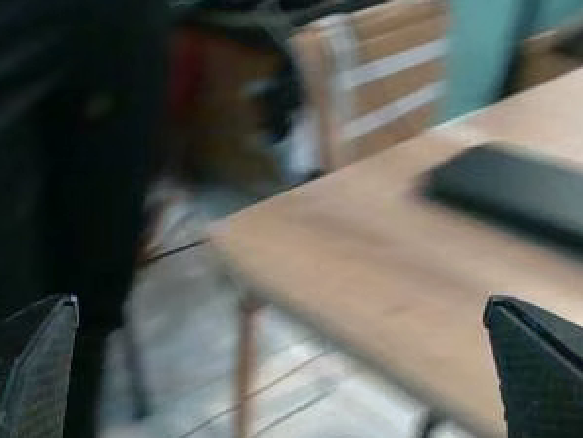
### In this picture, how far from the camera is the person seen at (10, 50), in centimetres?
Close to 61.4 centimetres.

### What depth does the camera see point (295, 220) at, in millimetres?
424 millimetres.

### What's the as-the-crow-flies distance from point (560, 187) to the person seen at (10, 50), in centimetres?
Straight line: 41.9 centimetres.

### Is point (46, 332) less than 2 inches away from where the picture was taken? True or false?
false

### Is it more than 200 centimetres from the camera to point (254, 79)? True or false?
false

